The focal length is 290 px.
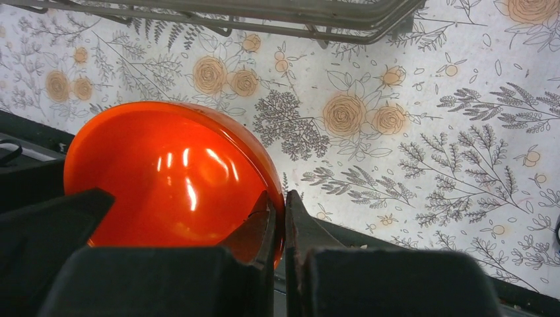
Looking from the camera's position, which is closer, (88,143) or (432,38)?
(88,143)

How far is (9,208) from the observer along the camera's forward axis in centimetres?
14.3

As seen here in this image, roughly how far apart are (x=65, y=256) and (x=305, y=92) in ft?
0.728

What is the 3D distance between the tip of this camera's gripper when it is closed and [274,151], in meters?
0.151

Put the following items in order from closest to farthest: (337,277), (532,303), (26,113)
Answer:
1. (337,277)
2. (532,303)
3. (26,113)

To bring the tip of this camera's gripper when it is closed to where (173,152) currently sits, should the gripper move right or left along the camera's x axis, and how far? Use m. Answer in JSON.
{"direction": "left", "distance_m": 0.062}

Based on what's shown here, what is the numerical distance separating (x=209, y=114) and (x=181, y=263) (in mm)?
92

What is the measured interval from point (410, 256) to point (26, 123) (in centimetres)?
51.4

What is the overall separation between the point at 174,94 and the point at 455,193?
0.303 meters

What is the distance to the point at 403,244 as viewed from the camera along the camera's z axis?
278mm

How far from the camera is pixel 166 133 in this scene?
0.154m

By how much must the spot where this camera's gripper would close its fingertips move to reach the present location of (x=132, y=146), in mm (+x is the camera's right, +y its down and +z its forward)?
(-80, -26, 3)

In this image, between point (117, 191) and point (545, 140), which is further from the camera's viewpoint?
point (545, 140)

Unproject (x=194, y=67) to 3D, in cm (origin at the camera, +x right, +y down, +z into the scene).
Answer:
(-9.4, -10.1, 30.4)

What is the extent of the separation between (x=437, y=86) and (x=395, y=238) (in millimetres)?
146

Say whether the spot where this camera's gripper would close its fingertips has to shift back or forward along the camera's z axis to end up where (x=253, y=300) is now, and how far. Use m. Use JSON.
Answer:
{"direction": "back", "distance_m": 0.096}

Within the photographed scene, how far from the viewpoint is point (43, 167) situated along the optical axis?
0.149 metres

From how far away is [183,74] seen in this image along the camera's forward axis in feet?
1.015

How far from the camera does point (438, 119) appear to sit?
252 mm

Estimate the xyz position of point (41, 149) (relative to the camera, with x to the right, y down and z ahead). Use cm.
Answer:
(-33.2, -1.7, 38.8)

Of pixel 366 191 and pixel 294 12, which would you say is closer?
pixel 294 12

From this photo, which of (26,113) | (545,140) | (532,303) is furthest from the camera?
(26,113)

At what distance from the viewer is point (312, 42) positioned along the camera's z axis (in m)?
0.269

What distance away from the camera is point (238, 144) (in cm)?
11.4

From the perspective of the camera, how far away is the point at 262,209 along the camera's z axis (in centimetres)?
11.3

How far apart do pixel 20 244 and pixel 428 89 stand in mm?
288

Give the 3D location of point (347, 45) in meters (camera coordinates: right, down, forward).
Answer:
(0.059, -0.107, 0.261)
